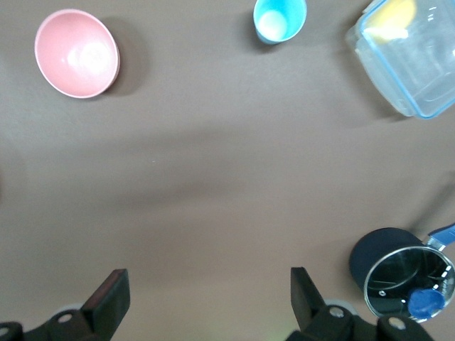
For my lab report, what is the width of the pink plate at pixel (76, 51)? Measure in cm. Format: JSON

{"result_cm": 13.7}

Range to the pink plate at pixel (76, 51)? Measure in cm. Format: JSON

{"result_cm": 48.6}

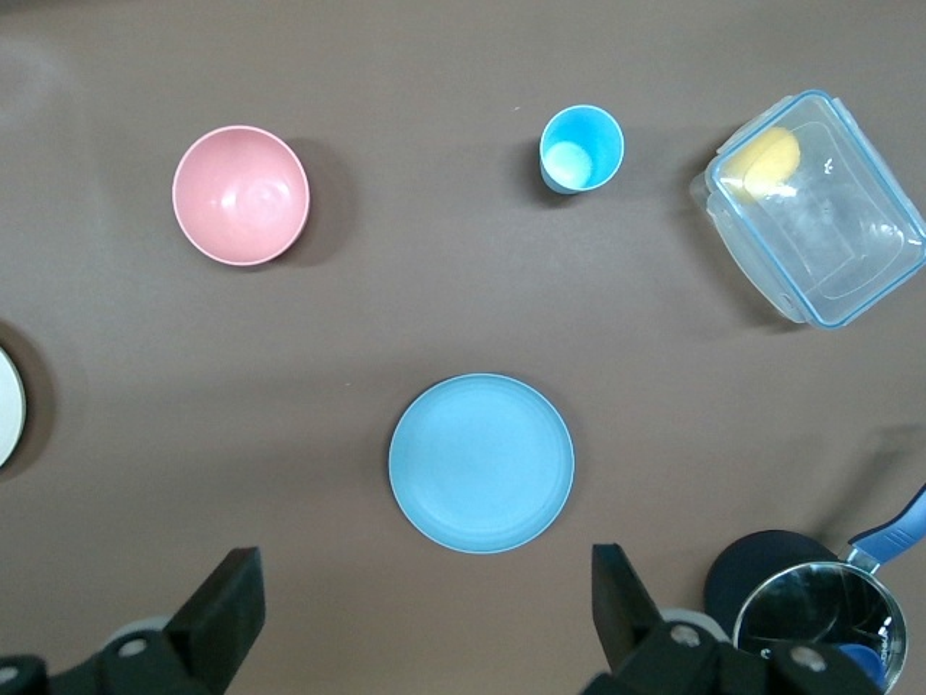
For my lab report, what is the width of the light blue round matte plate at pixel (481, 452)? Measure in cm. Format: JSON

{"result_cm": 20.3}

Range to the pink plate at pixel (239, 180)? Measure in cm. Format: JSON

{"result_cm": 58.7}

